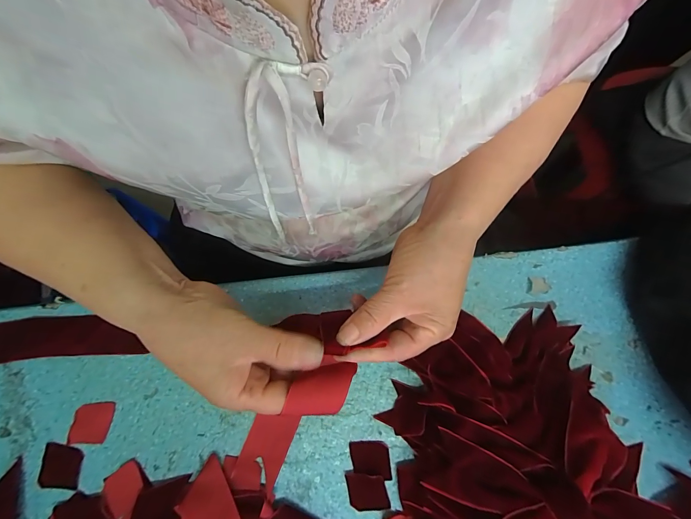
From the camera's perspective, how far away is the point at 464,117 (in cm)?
18.9

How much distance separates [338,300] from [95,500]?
0.893ft

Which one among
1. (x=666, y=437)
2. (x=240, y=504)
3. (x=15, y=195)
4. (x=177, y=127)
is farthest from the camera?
(x=666, y=437)

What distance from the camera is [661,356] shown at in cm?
29.0

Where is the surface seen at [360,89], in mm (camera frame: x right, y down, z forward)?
(8, -89, 171)

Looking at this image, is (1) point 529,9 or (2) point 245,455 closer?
(1) point 529,9

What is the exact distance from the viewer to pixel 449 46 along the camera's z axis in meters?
0.164

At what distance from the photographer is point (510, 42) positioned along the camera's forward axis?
0.170m

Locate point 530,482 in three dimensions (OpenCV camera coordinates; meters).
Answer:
(0.126, 0.152, 0.222)

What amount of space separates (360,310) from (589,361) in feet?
0.822

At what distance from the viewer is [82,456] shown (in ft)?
0.944

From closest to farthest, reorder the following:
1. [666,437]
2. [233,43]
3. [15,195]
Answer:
[233,43] < [15,195] < [666,437]

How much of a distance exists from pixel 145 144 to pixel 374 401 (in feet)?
0.899

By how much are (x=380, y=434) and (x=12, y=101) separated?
345mm

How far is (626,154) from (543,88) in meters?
0.610

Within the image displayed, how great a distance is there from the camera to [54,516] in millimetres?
273

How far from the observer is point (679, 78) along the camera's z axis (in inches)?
20.67

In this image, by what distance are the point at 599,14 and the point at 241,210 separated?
0.236 meters

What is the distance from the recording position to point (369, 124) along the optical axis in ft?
0.619

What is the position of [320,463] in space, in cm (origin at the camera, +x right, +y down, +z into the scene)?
(-2.3, 18.5, 29.5)

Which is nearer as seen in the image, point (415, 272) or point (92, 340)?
point (415, 272)

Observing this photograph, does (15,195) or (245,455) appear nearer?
(15,195)

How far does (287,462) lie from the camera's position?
29.3 centimetres
